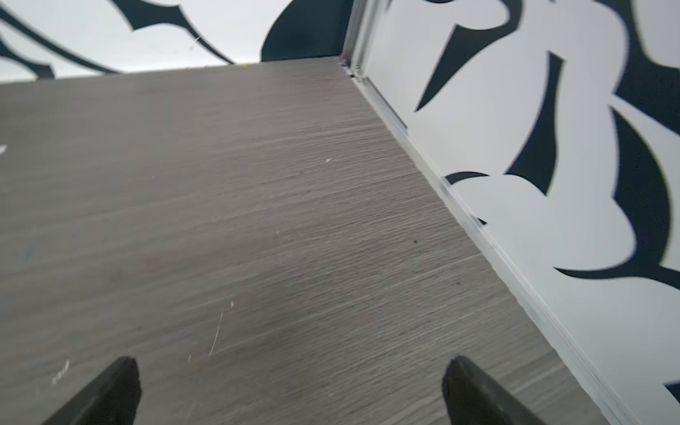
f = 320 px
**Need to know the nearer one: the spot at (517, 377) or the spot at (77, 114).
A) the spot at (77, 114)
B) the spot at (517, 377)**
B

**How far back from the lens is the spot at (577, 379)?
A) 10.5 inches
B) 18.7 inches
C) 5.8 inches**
A

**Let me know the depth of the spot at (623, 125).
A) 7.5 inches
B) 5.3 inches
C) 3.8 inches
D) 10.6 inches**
D

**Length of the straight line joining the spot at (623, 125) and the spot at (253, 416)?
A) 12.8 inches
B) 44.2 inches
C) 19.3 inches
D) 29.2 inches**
A

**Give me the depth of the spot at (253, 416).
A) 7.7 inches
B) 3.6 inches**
A

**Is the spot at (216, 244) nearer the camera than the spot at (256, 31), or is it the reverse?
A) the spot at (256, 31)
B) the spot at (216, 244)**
B

